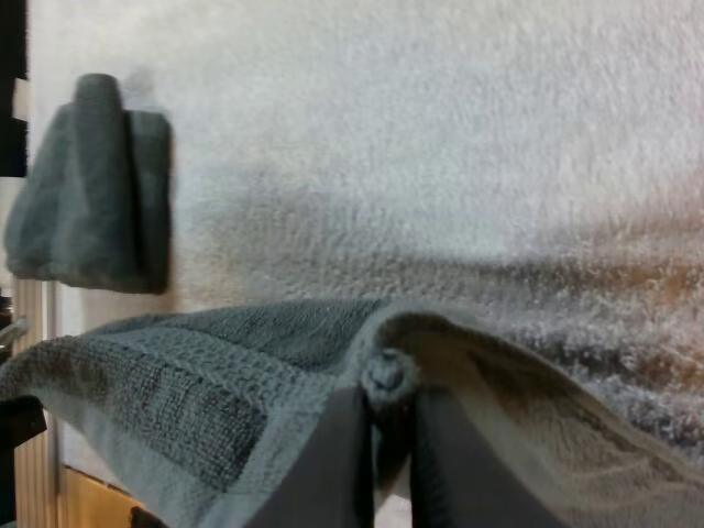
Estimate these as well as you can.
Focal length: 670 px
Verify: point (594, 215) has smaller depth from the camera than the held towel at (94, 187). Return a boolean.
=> True
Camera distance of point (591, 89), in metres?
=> Somewhere near 0.328 m.
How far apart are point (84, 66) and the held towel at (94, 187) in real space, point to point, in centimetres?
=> Roughly 20.1 cm.
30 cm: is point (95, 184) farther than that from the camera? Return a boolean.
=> True
